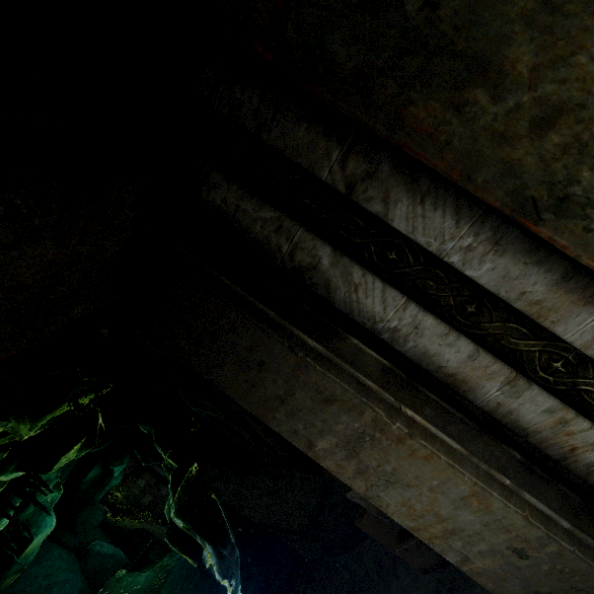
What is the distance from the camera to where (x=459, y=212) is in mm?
991

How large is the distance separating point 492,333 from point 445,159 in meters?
0.70

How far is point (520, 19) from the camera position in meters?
0.62

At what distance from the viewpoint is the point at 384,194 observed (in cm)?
105

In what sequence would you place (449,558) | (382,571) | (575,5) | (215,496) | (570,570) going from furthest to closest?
(215,496) > (382,571) > (449,558) > (570,570) > (575,5)

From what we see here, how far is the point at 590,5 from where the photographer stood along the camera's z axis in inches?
22.7

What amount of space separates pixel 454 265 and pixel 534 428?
711 millimetres

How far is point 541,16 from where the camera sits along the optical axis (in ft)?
1.99

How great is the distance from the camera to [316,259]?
4.06 ft

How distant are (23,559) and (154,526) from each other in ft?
44.8

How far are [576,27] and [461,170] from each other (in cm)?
30

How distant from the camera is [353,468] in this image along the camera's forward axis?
143cm

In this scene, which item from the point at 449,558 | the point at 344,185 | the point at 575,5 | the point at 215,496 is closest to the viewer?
the point at 575,5

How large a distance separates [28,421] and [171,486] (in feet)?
22.9

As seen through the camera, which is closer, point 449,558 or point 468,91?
point 468,91

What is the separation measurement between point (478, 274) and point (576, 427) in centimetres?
68

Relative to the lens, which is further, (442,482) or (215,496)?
(215,496)

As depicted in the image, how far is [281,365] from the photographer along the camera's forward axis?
1.35 metres

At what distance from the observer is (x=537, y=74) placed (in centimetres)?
64

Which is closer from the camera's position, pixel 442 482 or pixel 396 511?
pixel 442 482

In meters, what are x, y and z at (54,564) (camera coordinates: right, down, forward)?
(-14.05, 15.57, 18.66)

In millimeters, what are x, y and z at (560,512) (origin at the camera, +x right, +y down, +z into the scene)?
(1057, 861, 1247)

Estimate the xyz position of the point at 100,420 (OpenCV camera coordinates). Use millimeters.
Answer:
(-8588, 5410, 13982)
